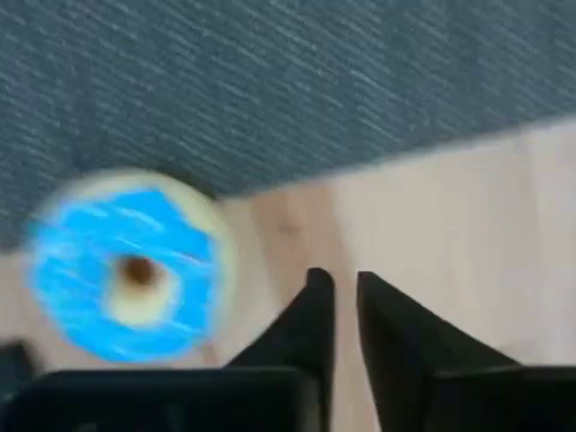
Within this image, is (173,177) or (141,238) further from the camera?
(173,177)

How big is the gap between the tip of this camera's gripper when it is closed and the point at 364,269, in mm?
76

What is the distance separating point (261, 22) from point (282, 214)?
0.078 m

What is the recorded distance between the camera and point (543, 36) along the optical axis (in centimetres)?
16.2

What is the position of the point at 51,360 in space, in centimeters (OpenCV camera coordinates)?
(-10.9, 6.7, 18.5)

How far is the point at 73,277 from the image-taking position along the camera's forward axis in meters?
0.147

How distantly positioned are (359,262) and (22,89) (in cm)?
15.6

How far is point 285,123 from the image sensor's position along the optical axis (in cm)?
16.6

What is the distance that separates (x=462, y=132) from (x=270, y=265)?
104 mm

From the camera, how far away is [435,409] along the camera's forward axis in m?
0.056

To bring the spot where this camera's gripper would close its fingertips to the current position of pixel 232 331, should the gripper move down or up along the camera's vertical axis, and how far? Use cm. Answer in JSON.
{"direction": "down", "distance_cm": 3.5}

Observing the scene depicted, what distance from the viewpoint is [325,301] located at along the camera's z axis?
0.085 metres

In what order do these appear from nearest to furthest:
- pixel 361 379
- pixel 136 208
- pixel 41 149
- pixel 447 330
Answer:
pixel 447 330
pixel 136 208
pixel 41 149
pixel 361 379

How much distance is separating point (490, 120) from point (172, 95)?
0.136m

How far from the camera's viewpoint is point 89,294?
0.487 feet

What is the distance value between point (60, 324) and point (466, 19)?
0.659ft

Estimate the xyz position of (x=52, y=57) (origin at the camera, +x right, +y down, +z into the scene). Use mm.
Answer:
(-91, -62, 157)

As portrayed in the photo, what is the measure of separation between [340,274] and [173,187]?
3.27 inches

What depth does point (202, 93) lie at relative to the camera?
0.162 m

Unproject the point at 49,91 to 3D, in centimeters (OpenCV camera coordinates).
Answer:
(-9.4, -4.9, 15.9)

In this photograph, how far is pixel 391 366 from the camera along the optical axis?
75 mm

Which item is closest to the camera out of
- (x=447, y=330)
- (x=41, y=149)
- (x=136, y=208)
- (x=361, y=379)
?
(x=447, y=330)

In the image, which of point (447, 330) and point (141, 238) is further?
point (141, 238)

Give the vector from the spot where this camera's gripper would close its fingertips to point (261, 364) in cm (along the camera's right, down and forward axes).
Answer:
(-2.0, 0.3, -4.8)

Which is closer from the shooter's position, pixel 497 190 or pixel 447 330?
pixel 447 330

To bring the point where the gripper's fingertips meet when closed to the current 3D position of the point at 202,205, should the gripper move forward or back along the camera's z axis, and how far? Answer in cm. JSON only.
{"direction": "forward", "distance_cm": 4.7}

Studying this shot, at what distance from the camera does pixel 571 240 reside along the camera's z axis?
0.599 ft
